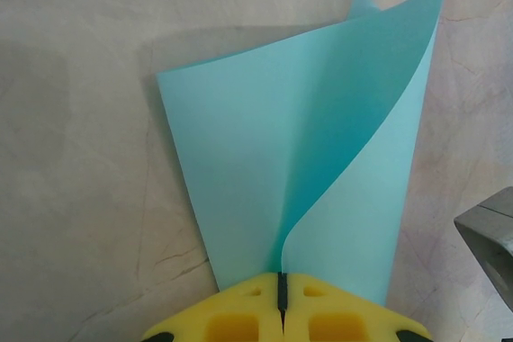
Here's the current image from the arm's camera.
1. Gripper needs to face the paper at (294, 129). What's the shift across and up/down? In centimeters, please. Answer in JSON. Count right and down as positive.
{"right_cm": 0.3, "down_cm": -4.1}
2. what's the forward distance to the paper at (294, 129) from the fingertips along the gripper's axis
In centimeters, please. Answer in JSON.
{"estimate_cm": 1.4}
